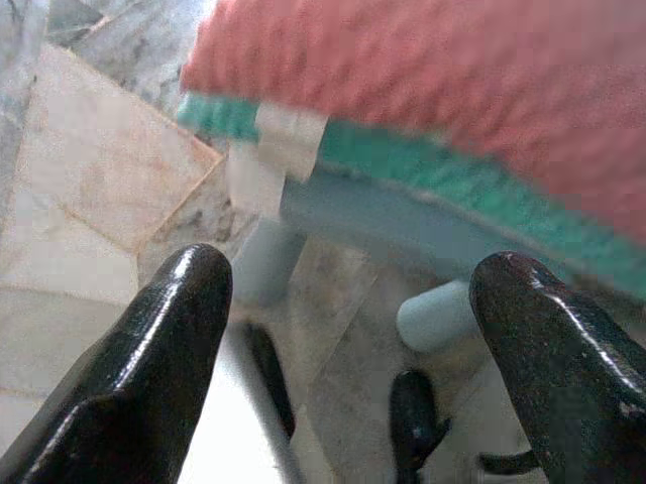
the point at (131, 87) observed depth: 675 mm
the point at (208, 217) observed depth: 629 mm
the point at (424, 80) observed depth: 227 mm
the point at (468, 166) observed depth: 309 mm
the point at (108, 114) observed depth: 649 mm
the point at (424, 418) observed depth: 560 mm
